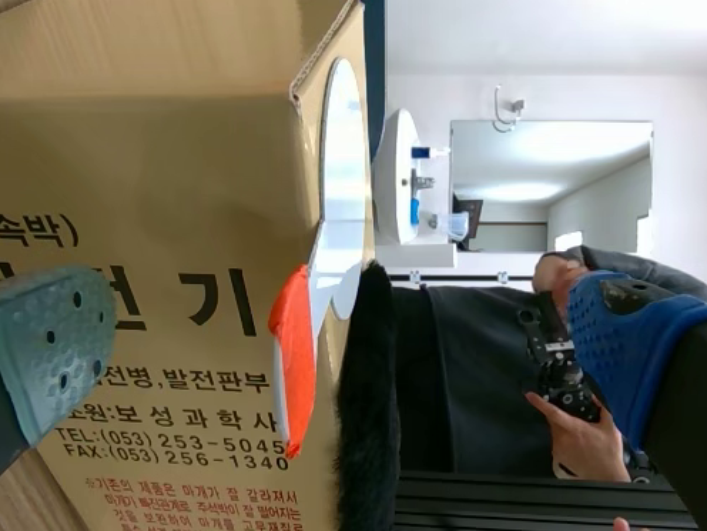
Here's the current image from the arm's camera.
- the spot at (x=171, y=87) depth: 0.111m
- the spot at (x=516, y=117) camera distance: 2.607m
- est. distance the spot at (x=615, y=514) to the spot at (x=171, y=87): 0.862m
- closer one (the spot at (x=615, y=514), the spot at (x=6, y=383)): the spot at (x=6, y=383)
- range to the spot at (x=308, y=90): 0.115m
